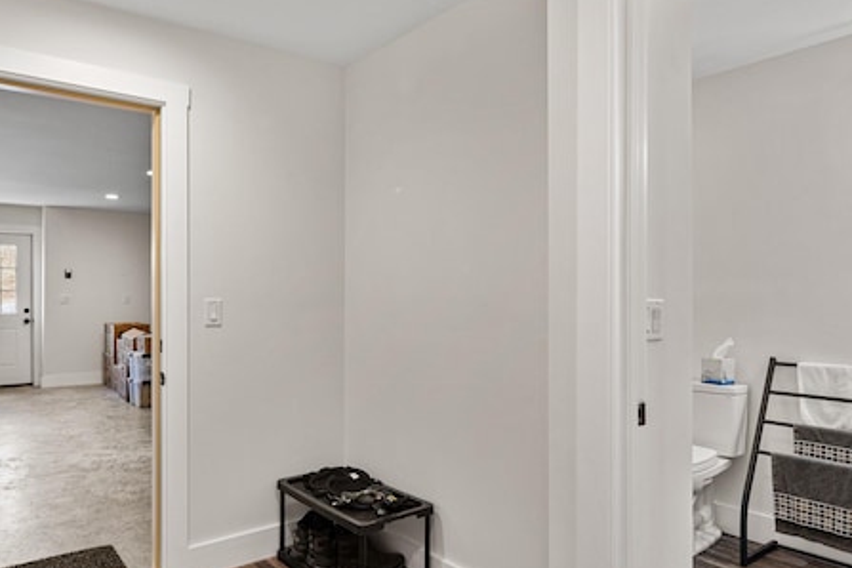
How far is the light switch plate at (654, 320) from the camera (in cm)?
172.5
